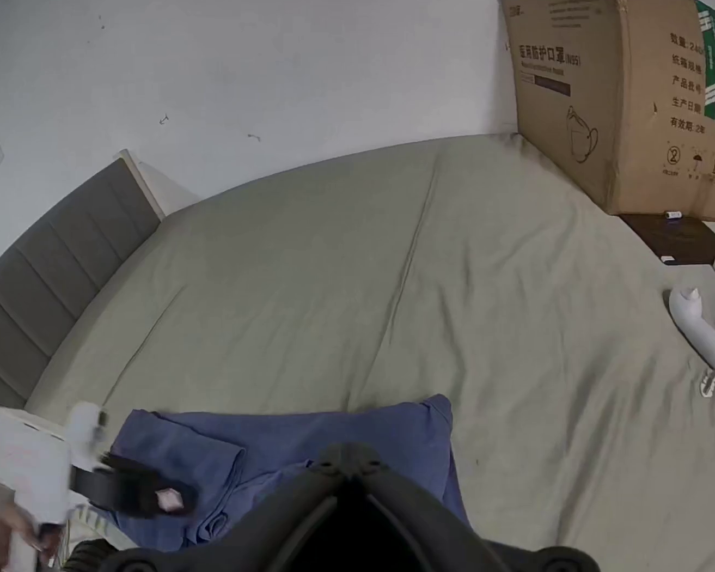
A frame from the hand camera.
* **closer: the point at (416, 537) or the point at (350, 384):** point at (416, 537)
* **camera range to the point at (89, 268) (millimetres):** 828
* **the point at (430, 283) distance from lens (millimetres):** 436
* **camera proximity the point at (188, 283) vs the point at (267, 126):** point at (188, 283)
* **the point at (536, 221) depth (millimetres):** 496
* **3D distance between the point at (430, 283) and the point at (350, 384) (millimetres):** 188
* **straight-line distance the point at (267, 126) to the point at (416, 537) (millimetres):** 1199
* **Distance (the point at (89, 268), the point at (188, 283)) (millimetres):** 605
